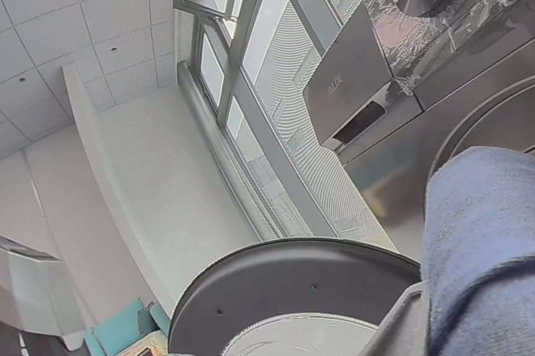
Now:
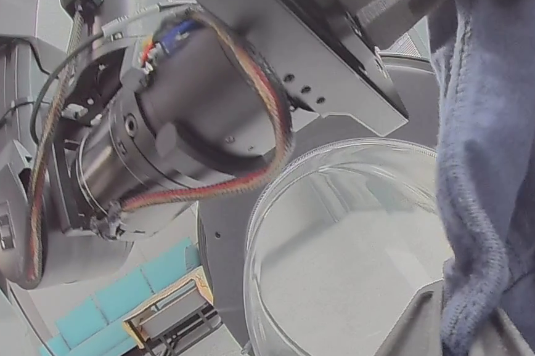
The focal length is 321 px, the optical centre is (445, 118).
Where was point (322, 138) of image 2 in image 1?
[268, 314]
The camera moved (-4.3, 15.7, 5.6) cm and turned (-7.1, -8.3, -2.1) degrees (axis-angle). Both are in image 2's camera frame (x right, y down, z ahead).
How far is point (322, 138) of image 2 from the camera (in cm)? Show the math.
In image 1: (268, 314)
Lens distortion: too large to triangulate
Depth by eye: about 29.8 cm
